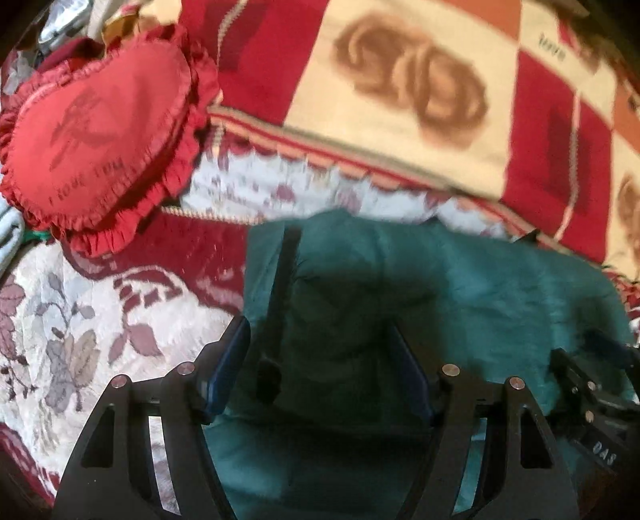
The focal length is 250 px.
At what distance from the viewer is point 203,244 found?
0.906 feet

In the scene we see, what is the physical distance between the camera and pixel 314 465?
9.0cm

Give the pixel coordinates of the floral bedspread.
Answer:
[80,319]

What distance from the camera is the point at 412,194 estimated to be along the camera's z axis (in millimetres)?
250

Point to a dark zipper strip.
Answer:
[279,292]

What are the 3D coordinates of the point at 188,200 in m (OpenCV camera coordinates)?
(-0.179, -0.087, 0.304)

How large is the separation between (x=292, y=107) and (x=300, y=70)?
5.2 cm

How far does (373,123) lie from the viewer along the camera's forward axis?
235mm

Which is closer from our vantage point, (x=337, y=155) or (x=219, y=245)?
(x=337, y=155)

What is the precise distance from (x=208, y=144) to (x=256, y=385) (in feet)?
0.950

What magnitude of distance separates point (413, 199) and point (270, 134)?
0.177m

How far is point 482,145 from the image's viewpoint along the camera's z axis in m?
0.212

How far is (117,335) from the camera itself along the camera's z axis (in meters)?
0.186

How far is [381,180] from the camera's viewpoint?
24.9 cm

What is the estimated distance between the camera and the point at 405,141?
23.2cm

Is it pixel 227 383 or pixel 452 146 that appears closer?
pixel 227 383

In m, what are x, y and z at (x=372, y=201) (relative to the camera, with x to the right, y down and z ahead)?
(0.062, -0.067, 0.263)

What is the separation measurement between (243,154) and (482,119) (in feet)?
0.955

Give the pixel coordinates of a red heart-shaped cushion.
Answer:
(99,131)

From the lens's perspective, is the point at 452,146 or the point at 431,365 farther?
the point at 452,146
